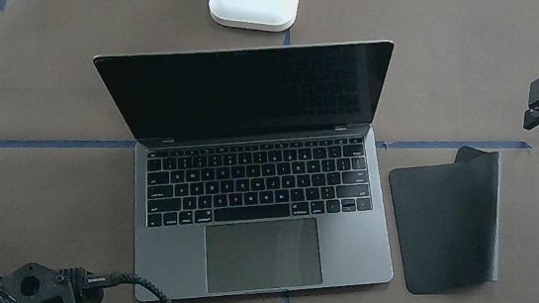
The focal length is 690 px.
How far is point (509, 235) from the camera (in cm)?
85.8
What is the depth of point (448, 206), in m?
0.863
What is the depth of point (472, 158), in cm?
88.9
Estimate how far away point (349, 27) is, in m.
0.970
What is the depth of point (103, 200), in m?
0.867
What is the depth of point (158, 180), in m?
0.866
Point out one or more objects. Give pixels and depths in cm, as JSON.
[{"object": "grey laptop", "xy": [282, 147], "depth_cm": 88.9}]
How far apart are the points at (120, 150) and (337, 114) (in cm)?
28.5
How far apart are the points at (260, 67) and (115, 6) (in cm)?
23.9
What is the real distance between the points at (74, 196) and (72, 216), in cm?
2.7
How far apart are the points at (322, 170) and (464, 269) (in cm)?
21.2
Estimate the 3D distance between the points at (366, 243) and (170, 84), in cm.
32.7
